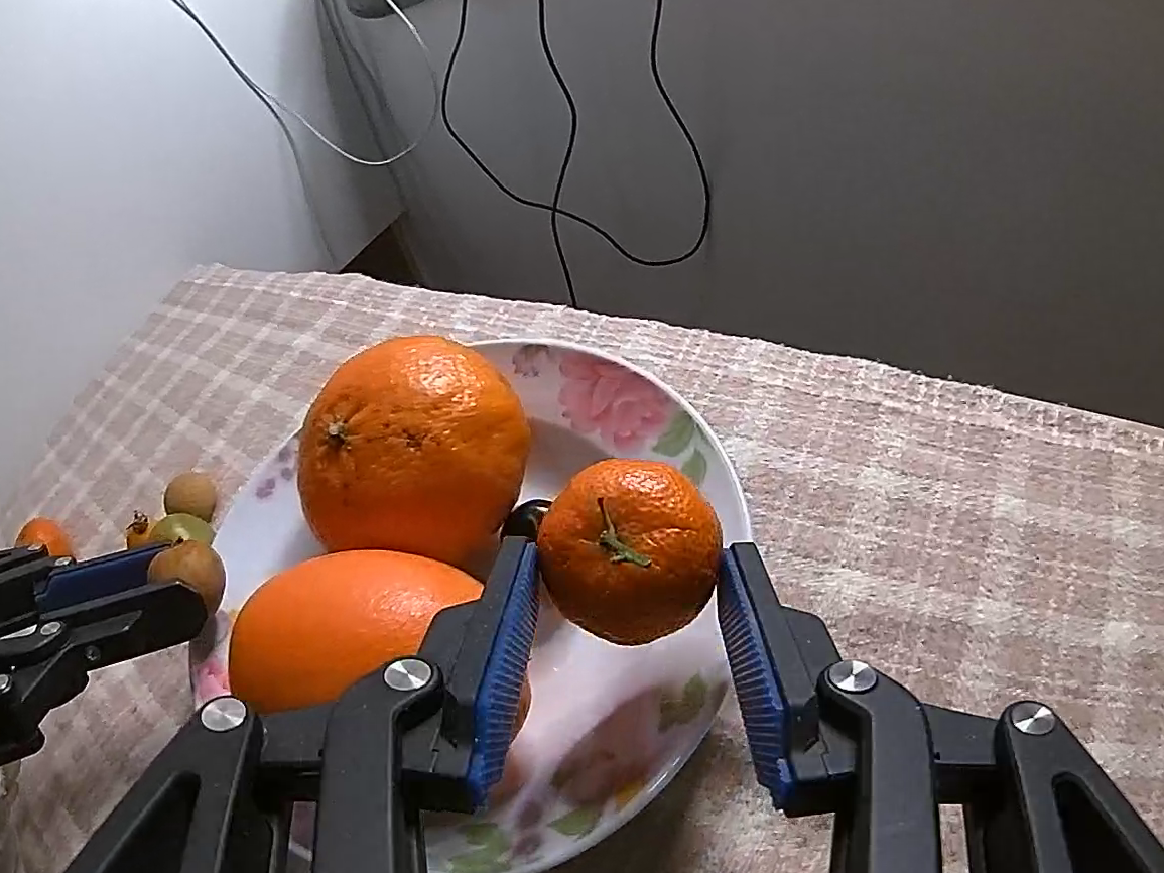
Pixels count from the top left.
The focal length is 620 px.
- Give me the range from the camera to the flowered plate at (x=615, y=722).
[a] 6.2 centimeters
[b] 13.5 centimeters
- [b]
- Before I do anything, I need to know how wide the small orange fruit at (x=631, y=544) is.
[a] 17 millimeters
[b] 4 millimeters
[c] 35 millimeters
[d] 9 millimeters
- [c]
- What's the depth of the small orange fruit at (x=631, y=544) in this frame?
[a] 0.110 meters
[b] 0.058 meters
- [a]
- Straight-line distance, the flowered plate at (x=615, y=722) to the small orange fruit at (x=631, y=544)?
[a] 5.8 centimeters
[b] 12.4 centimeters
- [a]
